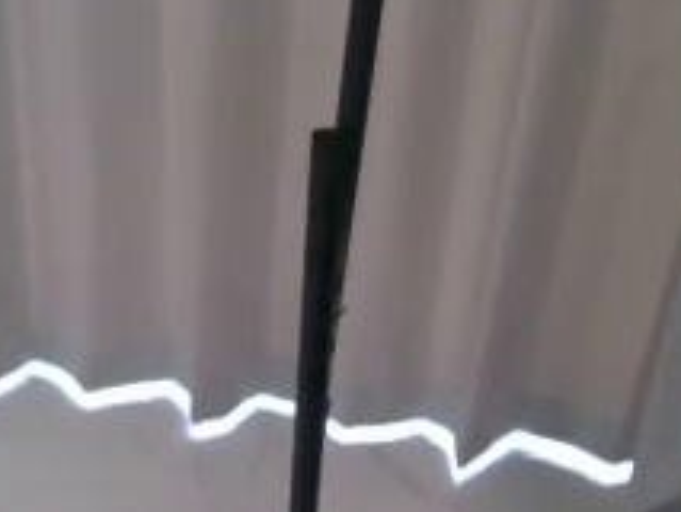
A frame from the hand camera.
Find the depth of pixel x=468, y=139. The estimated depth of pixel x=468, y=139 from the camera is 1.5 m.
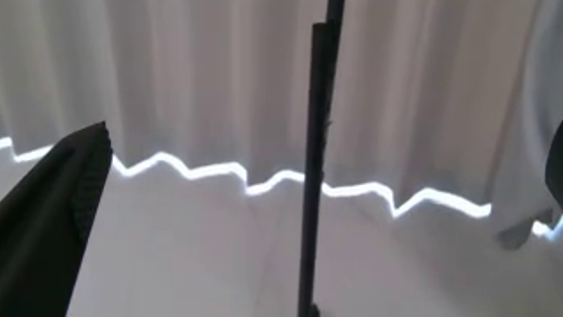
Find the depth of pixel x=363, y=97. The estimated depth of pixel x=363, y=97 from the camera is 1.5 m.
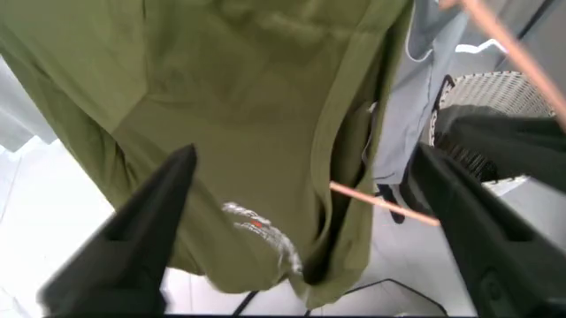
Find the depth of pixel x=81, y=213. The estimated depth of pixel x=81, y=213 from the camera is 1.3 m.
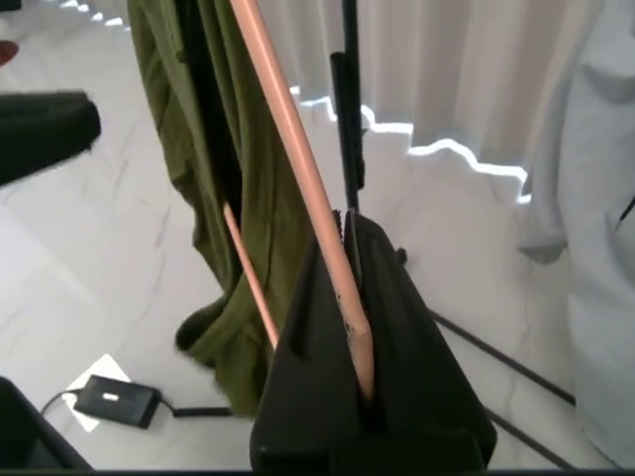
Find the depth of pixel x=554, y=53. The estimated depth of pixel x=554, y=53 from the camera is 1.1 m.
